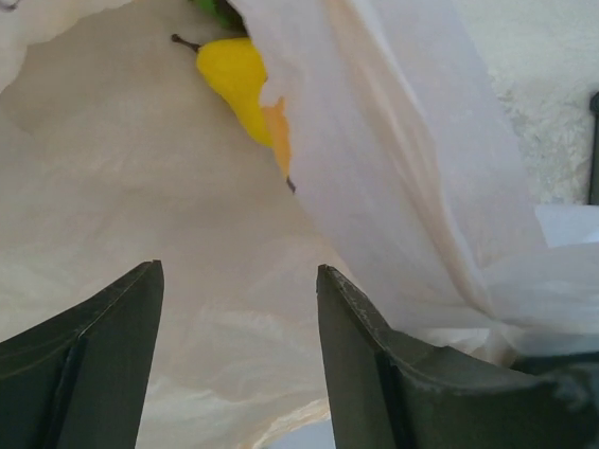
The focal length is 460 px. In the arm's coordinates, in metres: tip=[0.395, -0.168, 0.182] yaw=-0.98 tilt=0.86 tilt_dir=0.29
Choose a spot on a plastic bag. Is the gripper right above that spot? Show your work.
Plastic bag: at (124, 204)
Where the gripper would land: (165, 226)
Gap right in the image ~ -0.027 m
Gap up in the image ~ 0.014 m
Image right, in the arm's axes = (cos(yaw), sin(yaw)) = (cos(-0.98), sin(-0.98)) = (0.557, -0.830)
Image up, in the arm's axes = (-sin(yaw), cos(yaw)) = (0.830, 0.557)
Move = gap right * image right + gap up * image up = -0.027 * (0.557, -0.830) + 0.014 * (0.830, 0.557) = (-0.003, 0.030) m
Target = tip + move = (0.395, -0.168) + (-0.003, 0.030) = (0.392, -0.138) m
Length of the move = sqrt((-0.003)**2 + 0.030**2) = 0.030 m
Lined up (within 0.02 m)? 0.030 >= 0.02, so no
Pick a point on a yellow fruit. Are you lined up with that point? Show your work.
Yellow fruit: at (235, 78)
Where the gripper would land: (165, 226)
Gap right in the image ~ 0.033 m
Gap up in the image ~ 0.091 m
Image right, in the arm's axes = (cos(yaw), sin(yaw)) = (cos(-0.98), sin(-0.98)) = (0.557, -0.830)
Image up, in the arm's axes = (-sin(yaw), cos(yaw)) = (0.830, 0.557)
Move = gap right * image right + gap up * image up = 0.033 * (0.557, -0.830) + 0.091 * (0.830, 0.557) = (0.094, 0.023) m
Target = tip + move = (0.395, -0.168) + (0.094, 0.023) = (0.489, -0.145) m
Length of the move = sqrt(0.094**2 + 0.023**2) = 0.097 m
Lined up (within 0.02 m)? 0.097 >= 0.02, so no
